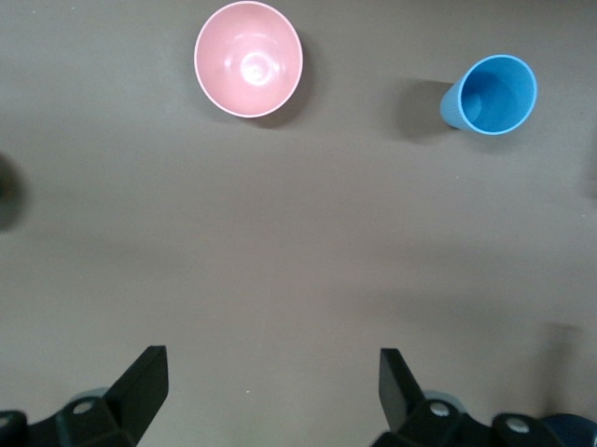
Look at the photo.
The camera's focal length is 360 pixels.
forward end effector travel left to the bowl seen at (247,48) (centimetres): 34.8
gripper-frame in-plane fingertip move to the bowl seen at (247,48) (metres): left 0.057, then up 0.257
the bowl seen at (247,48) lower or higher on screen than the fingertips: higher
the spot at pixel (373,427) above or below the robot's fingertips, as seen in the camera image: below
